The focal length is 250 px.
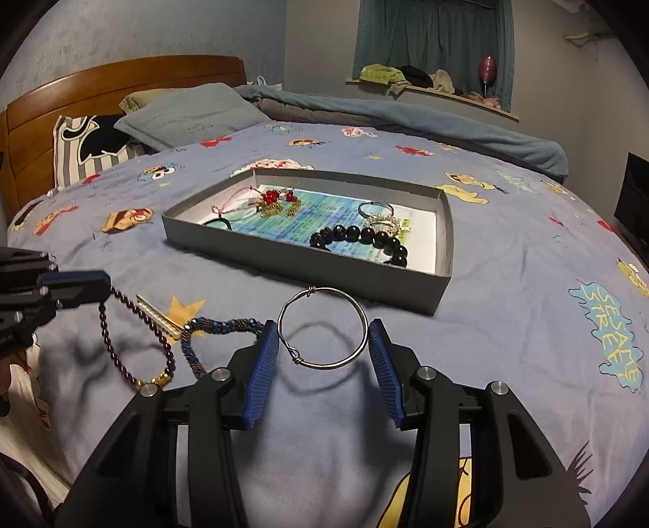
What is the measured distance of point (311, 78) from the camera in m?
1.919

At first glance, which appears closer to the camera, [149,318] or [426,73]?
[149,318]

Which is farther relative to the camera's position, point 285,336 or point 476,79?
point 476,79

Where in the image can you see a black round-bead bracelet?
[361, 240]

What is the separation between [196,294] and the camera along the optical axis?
18.2 centimetres

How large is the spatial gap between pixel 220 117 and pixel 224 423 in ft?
3.734

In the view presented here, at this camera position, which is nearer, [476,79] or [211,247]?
[211,247]

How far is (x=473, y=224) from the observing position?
0.283 metres

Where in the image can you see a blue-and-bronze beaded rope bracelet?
[219, 326]

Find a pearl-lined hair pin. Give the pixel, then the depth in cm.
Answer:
(160, 317), 16.3 cm

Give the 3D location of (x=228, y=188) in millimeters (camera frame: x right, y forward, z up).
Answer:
(-136, 336, 113)

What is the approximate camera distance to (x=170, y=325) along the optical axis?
159 millimetres

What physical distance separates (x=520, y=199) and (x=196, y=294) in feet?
1.961

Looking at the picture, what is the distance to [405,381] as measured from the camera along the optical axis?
7.3 cm

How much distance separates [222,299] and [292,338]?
6.7 centimetres

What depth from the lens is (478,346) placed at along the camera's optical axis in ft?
0.439

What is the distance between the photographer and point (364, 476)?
84 millimetres

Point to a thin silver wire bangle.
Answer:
[323,328]

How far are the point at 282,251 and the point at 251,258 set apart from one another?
3.6 cm

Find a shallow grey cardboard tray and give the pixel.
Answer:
[308,260]

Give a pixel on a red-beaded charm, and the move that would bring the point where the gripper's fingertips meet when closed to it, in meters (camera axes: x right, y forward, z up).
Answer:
(276,200), offset (-0.062, 0.200, 0.126)

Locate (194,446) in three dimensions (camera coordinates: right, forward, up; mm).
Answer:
(-32, 45, -45)

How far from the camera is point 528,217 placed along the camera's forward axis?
0.324 meters
